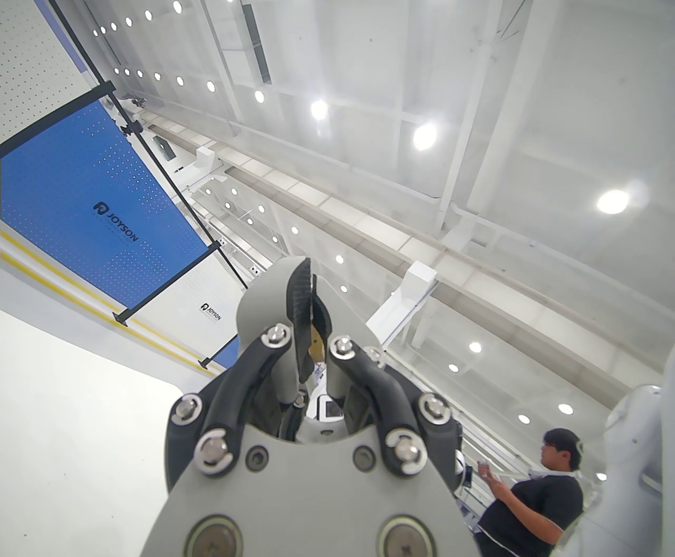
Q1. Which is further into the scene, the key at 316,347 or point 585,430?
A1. Point 585,430 is the more distant one.

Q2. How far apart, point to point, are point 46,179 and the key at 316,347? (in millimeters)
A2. My estimate is 1933 millimeters.

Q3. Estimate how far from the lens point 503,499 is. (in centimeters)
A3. Estimated at 105.0 centimeters.

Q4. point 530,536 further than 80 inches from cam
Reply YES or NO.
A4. NO

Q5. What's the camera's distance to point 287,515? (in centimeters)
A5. Around 5.8 centimeters.

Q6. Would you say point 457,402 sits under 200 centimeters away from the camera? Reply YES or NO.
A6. NO

